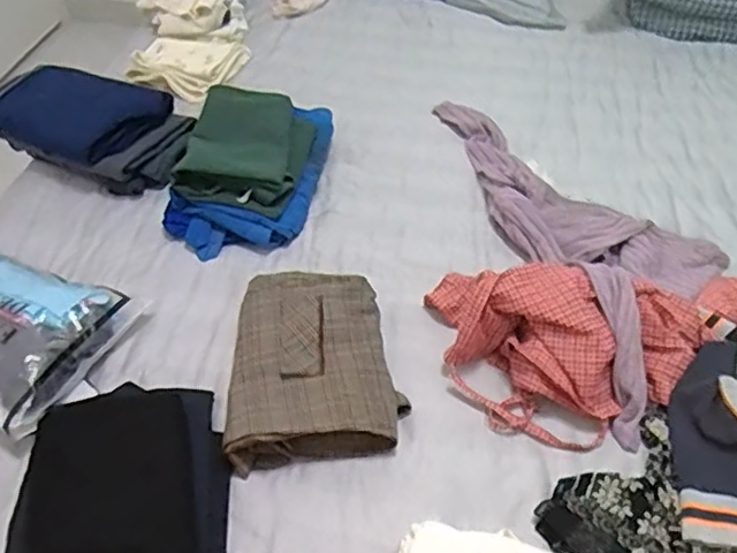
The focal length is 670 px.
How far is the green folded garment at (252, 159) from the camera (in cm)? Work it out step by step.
Edge pixels: (274, 93), (223, 204)
Real size ≈ 21.4 cm
Apparent size = √((274 − 223)² + (204 − 93)²) = 122 px
Depth = focal length × real size ÷ apparent size = 670 × 21.4 ÷ 122 = 117.5 cm
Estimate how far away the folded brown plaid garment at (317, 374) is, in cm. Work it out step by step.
Edge pixels: (315, 272), (315, 458)
Real size ≈ 25.2 cm
Apparent size = 458 − 272 = 186 px
Depth = focal length × real size ÷ apparent size = 670 × 25.2 ÷ 186 = 90.8 cm
